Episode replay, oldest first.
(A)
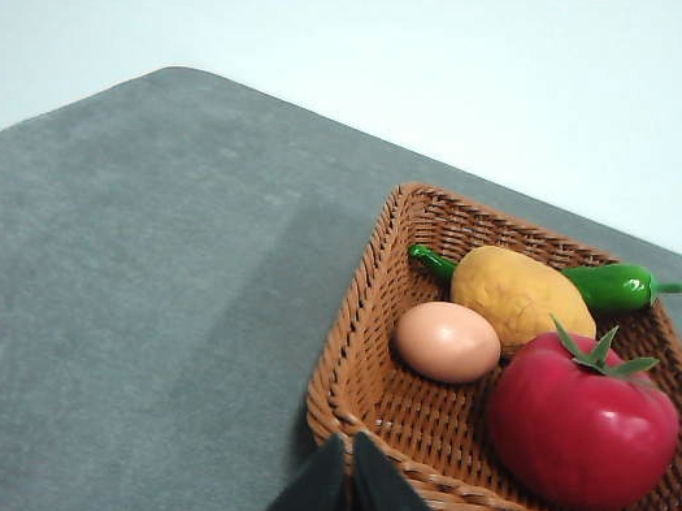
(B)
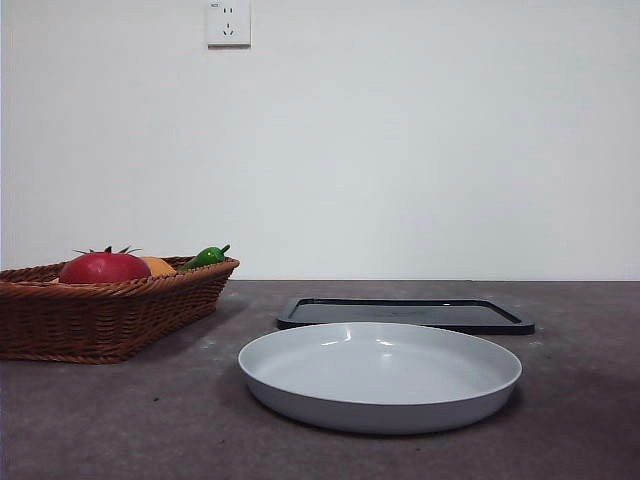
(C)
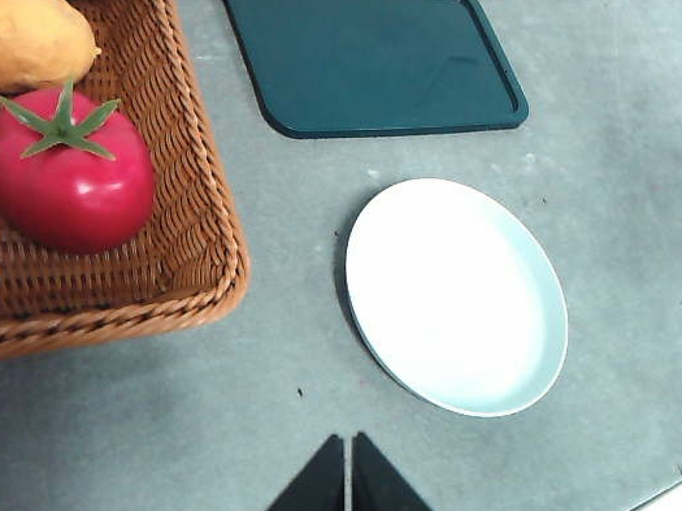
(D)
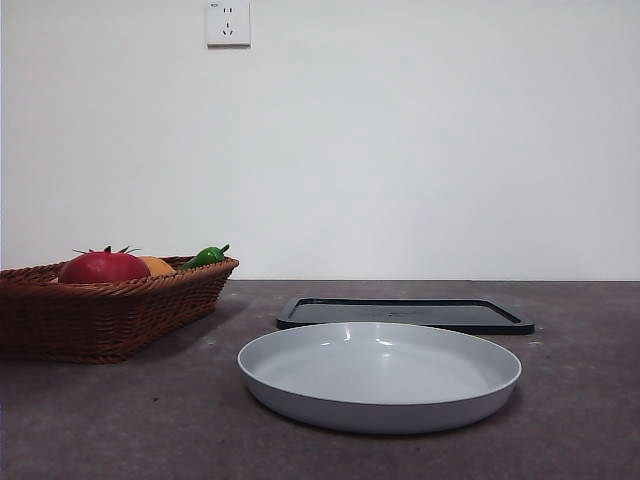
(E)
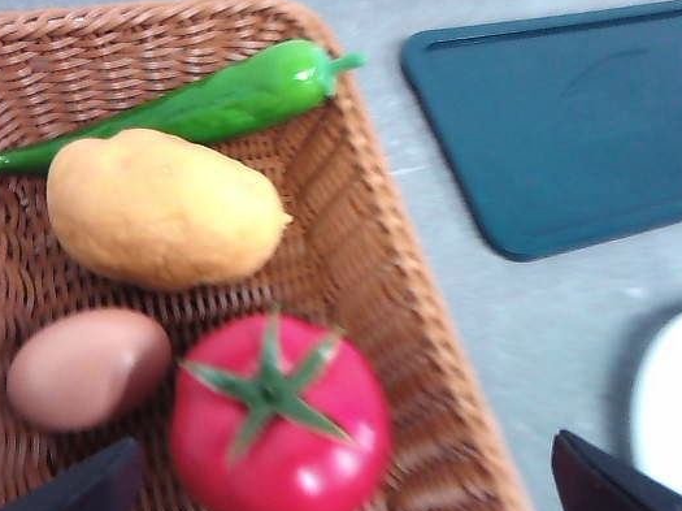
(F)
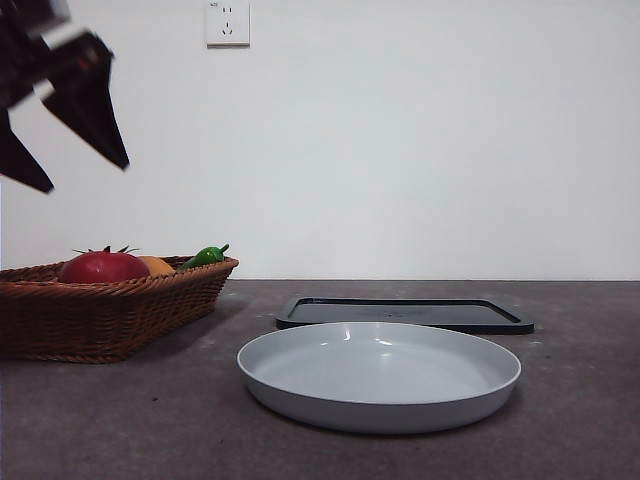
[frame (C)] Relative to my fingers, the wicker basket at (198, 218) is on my left.
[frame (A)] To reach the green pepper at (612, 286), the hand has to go right.
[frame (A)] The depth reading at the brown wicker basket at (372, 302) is 28.6cm.
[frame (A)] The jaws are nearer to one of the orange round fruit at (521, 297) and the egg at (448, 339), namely the egg.
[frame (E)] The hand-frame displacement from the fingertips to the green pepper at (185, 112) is 7.8cm to the left, 6.0cm up and 18.9cm forward.
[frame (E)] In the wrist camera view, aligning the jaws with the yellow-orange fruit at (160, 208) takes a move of 7.5cm to the left and 2.7cm up.
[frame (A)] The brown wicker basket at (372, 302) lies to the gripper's right.
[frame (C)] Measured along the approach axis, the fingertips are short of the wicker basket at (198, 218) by 22.4cm.
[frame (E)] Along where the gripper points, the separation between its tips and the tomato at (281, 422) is 6.5cm.
